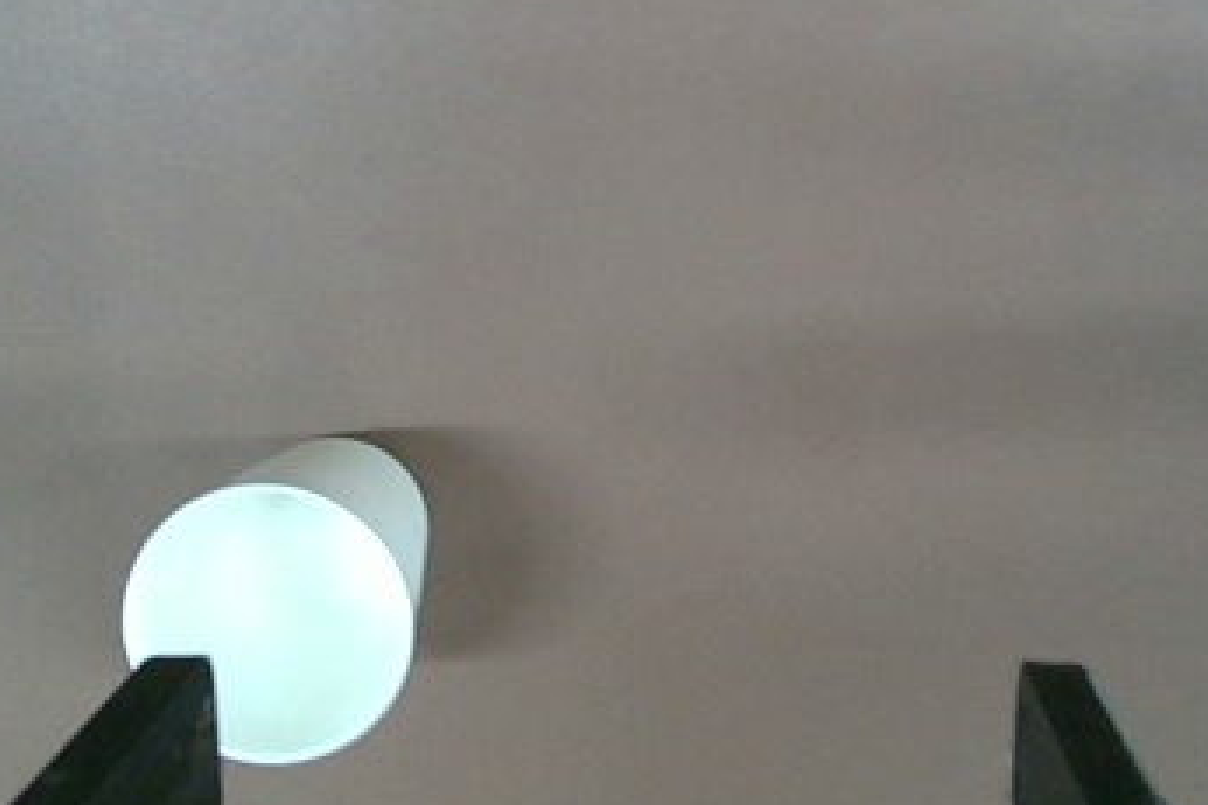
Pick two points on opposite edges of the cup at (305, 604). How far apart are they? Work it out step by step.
True size ≈ 7.4 cm
Endpoints: (198, 497), (396, 695)
Size in the image = √((396 - 198)² + (695 - 497)²) = 280 px
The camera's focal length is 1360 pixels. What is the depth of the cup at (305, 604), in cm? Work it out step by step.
Distance from the camera = focal length · true size / size in the image = 1360 · 7.4 / 280 = 35.9 cm
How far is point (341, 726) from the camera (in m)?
0.361
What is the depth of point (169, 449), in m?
0.432
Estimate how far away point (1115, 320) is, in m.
0.443
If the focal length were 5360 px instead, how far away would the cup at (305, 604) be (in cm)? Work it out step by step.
Distance from the camera = focal length · true size / size in the image = 5360 · 7.4 / 280 = 141.7 cm
